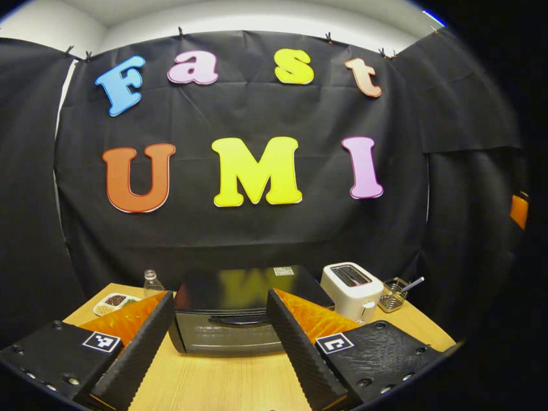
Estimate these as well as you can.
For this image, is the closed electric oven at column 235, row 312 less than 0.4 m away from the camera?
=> yes
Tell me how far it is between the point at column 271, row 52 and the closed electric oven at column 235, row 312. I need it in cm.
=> 110.3
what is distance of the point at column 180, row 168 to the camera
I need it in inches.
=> 28.1
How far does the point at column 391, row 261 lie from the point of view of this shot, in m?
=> 0.840
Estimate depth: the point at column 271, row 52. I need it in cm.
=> 72.6
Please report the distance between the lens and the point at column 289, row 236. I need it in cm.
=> 79.9
